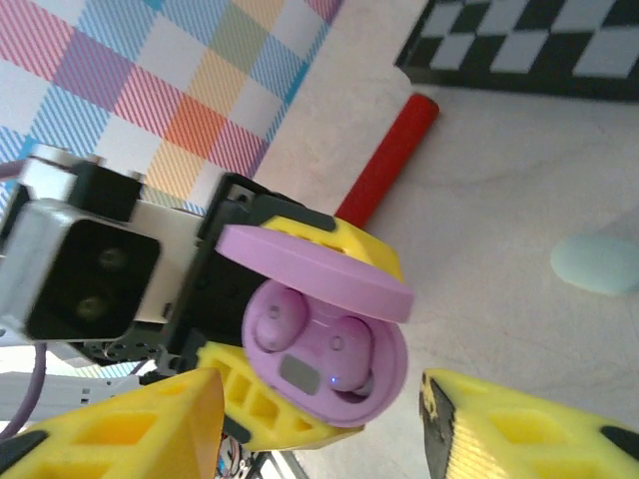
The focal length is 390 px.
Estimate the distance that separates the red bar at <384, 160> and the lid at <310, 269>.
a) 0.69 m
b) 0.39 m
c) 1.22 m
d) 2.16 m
b)
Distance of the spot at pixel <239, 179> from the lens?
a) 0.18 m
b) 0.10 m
a)
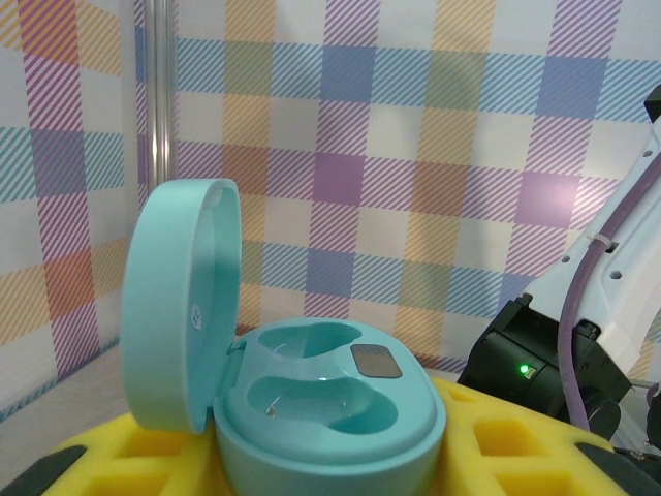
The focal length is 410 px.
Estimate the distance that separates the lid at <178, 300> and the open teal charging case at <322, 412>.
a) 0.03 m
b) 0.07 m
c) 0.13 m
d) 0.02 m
a)
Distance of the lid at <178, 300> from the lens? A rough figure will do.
0.05 m.
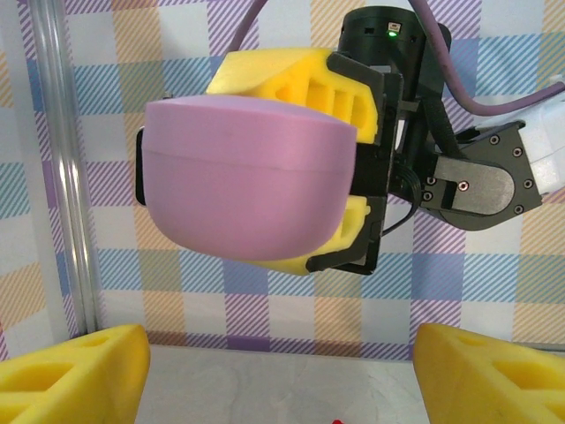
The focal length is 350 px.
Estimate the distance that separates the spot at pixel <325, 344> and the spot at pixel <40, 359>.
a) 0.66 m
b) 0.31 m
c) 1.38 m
a)
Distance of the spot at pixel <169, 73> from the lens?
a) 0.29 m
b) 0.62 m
b)
